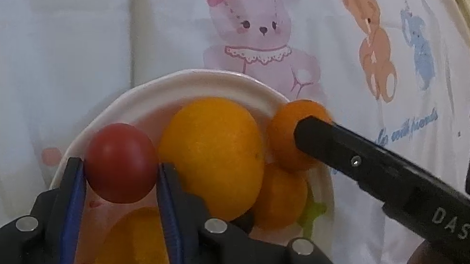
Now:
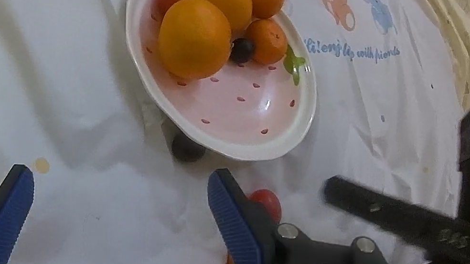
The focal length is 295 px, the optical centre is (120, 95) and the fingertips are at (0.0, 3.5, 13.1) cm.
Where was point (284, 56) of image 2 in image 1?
[300, 213]
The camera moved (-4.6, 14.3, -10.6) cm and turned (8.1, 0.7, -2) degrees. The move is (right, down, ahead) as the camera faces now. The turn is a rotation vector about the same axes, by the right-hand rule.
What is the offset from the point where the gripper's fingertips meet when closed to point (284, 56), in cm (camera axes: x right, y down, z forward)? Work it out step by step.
Same point in image 1: (300, 213)
Lens distortion: too large to triangulate
Depth: about 27.1 cm
Right of the camera: about 17.1 cm
Down from the camera: about -4.1 cm
Offset = (right, down, depth) - fingertips = (17.1, -4.1, 27.1) - (0.0, 3.5, 13.1) = (17.1, -7.6, 14.0) cm
Would closing now pinch that exact spot? no
